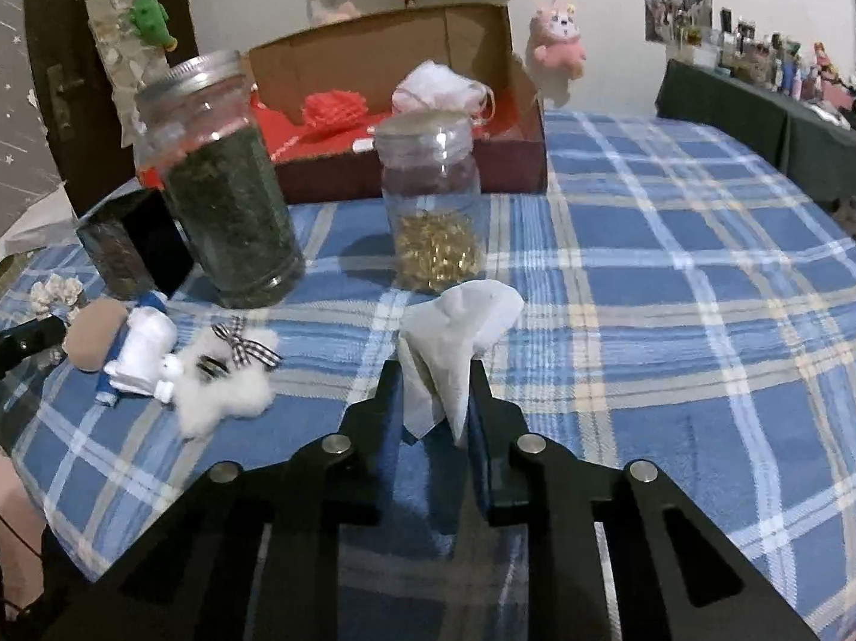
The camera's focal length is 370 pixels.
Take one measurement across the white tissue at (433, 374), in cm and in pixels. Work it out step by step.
Physical size ≈ 5.7 cm
Edges: (408, 429), (476, 280)
Size in pixels = √((476 - 408)² + (429 - 280)²) = 164 px
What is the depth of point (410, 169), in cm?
14.2
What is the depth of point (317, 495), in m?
0.061
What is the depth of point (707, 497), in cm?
7.8
